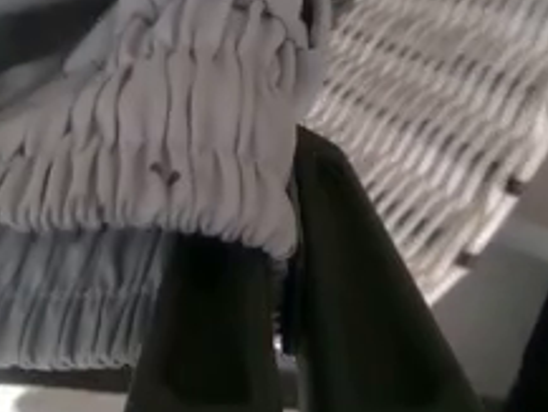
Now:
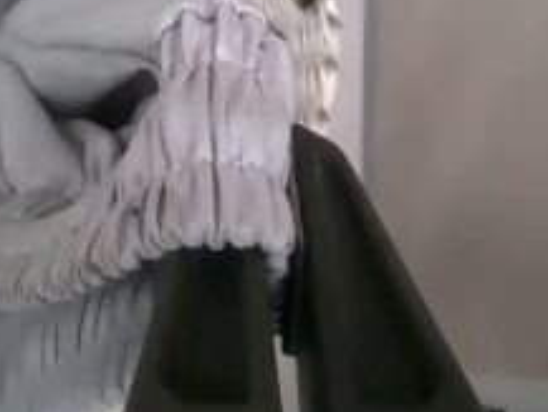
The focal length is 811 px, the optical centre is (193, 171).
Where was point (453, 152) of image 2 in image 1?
out of view
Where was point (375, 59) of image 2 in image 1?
out of view
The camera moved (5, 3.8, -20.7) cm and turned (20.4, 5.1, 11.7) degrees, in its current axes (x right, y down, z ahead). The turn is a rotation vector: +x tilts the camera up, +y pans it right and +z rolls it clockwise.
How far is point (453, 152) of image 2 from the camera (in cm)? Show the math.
Same point in image 1: out of view, so can't triangulate
Depth by eye ≈ 110.4 cm
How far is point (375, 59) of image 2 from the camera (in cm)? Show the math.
Same point in image 1: out of view, so can't triangulate
Depth by eye ≈ 122.8 cm
